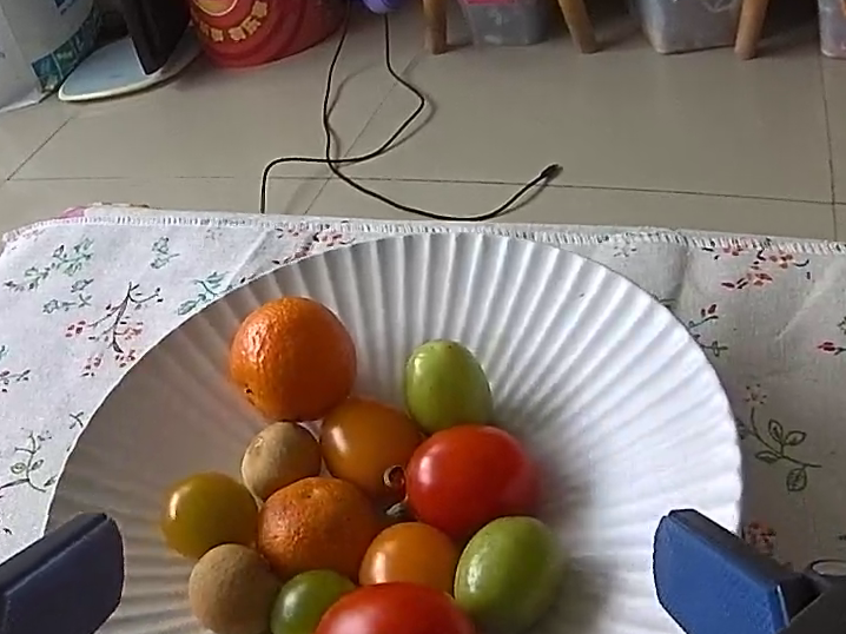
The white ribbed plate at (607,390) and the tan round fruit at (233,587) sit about 12.6 cm from each other.
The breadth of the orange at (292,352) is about 3.8 cm.
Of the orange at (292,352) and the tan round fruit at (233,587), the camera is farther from the orange.
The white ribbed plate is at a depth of 26.5 cm.
